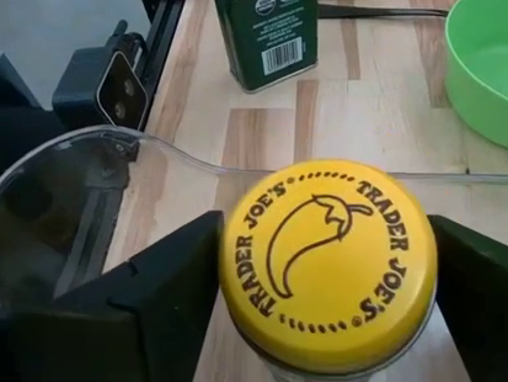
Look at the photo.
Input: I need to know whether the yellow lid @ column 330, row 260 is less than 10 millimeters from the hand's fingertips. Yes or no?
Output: no
